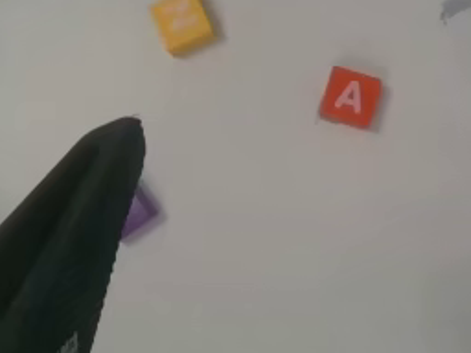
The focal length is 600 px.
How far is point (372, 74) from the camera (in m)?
0.360
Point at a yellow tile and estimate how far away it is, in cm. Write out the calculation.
Pixel: (179, 13)
Edge pixels: (158, 32), (204, 13)
Apparent size = √((204 − 158)² + (32 − 13)²) = 50 px
True size ≈ 2.9 cm
Depth = focal length × true size / apparent size = 600 × 2.9 / 50 = 34.8 cm
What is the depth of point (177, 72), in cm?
36.1
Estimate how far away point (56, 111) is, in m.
0.359
